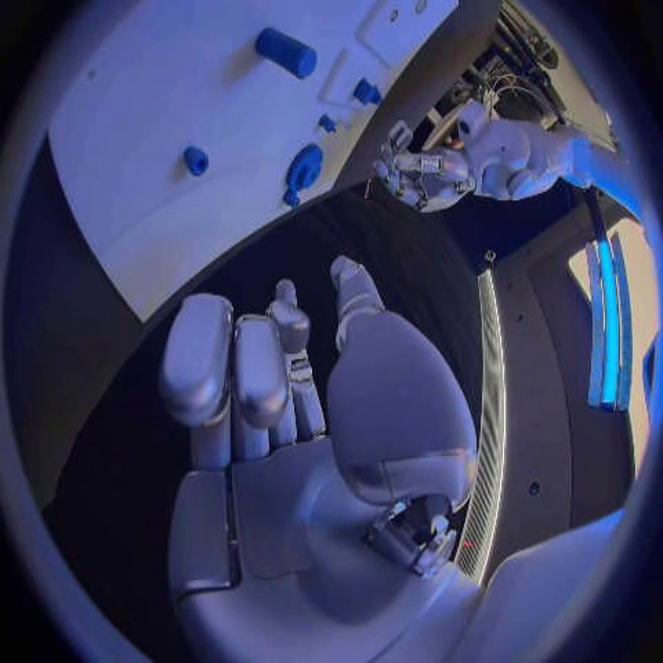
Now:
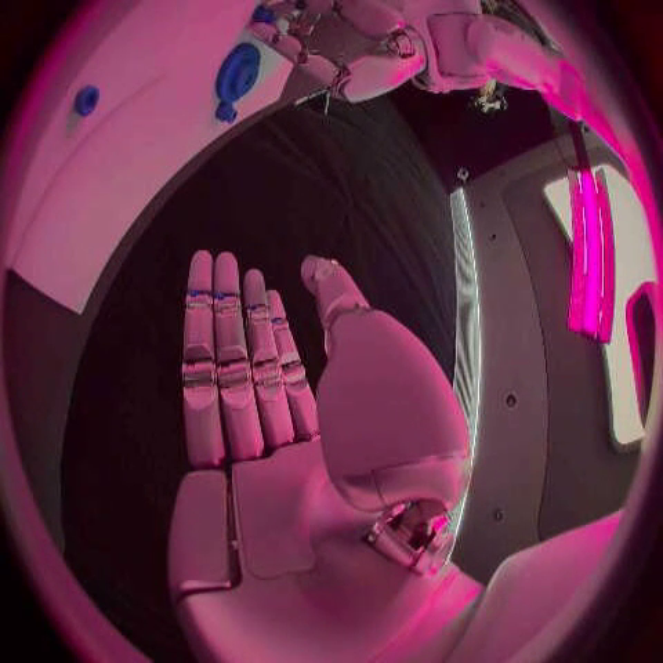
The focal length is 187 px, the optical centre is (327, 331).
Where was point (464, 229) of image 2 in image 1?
[492, 312]
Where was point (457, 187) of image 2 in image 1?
[485, 269]
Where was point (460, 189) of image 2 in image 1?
[488, 271]
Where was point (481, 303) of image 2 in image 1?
[507, 384]
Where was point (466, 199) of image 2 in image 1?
[493, 281]
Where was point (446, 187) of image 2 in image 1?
[474, 270]
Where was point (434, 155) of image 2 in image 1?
[463, 238]
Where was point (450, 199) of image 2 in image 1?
[478, 281]
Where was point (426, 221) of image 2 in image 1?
[454, 305]
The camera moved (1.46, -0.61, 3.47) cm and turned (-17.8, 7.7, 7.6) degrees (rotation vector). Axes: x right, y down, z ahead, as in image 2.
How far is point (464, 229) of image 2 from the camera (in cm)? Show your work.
Same point in image 1: (492, 312)
Lens distortion: too large to triangulate
Depth by eye ≈ 196.9 cm
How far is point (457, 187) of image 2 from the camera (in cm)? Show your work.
Same point in image 1: (485, 269)
Lens distortion: too large to triangulate
Depth by eye ≈ 215.2 cm
